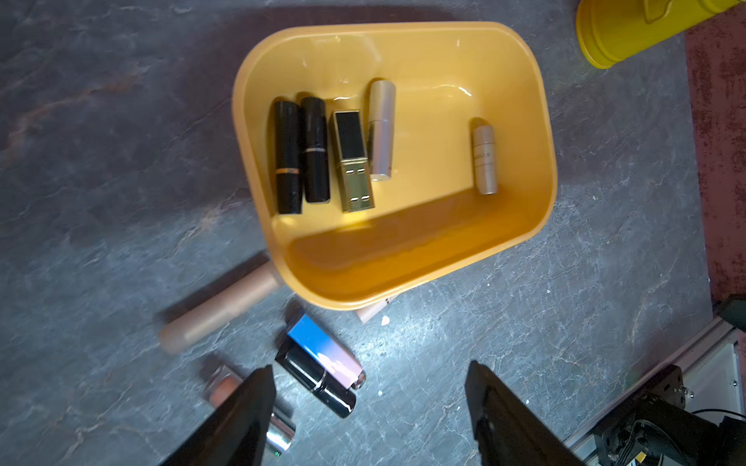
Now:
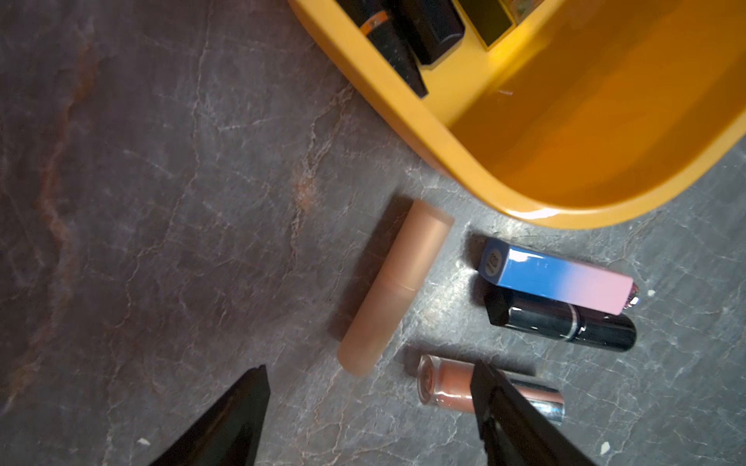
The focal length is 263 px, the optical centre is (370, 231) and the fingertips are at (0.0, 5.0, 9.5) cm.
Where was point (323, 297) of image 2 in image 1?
[176, 288]
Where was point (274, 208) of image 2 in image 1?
[182, 216]
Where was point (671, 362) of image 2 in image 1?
[377, 450]
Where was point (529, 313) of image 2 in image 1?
[297, 362]
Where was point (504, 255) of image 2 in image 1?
[298, 319]
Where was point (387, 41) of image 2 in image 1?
[291, 181]
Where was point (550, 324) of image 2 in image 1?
[306, 375]
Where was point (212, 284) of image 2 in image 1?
[102, 236]
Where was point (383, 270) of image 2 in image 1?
[226, 291]
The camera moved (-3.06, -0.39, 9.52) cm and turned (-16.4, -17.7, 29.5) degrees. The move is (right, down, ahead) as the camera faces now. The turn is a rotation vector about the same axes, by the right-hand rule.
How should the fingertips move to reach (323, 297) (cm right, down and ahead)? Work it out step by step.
Same point in image 1: (176, 288)
Lens distortion: small
Without the rotation = (176, 288) rotated by (16.4, 17.7, -29.5) degrees = (309, 265)
Shift in y = 265 - 297 = -32 px
Pixels from centre = 265 - 231 = 34 px
Depth = (focal length * move down - pixels from centre * move ahead) / shift = (263 * (-0.39) - 34 * 9.52) / (-32) = (-102.57 - 323.68) / (-32) = -426.25 / (-32) = 13.3 cm
Right of the camera = (x - centre x) * depth / focal length = (323 - 370) * 13.3 / 263 = -2.4 cm
Down from the camera = (y - centre y) * depth / focal length = (297 - 231) * 13.3 / 263 = 3.3 cm
From the fingertips = (right, down, depth) - fingertips = (-2.4, 3.3, 13.3) - (0.0, 5.0, 9.5) = (-2.4, -1.7, 3.8) cm
Between the fingers? no
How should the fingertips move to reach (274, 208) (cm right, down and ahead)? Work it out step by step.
Same point in image 1: (182, 216)
Lens distortion: small
Without the rotation = (182, 216) rotated by (16.4, 17.7, -29.5) degrees = (278, 213)
Shift in y = 213 - 208 = 5 px, too small to triangulate
Estimated depth ~ 12.6 cm
Right of the camera = (x - centre x) * depth / focal length = (274 - 370) * 12.6 / 263 = -4.6 cm
Down from the camera = (y - centre y) * depth / focal length = (208 - 231) * 12.6 / 263 = -1.1 cm
From the fingertips = (right, down, depth) - fingertips = (-4.6, -1.1, 12.6) - (0.0, 5.0, 9.5) = (-4.6, -6.1, 3.1) cm
Between the fingers? no
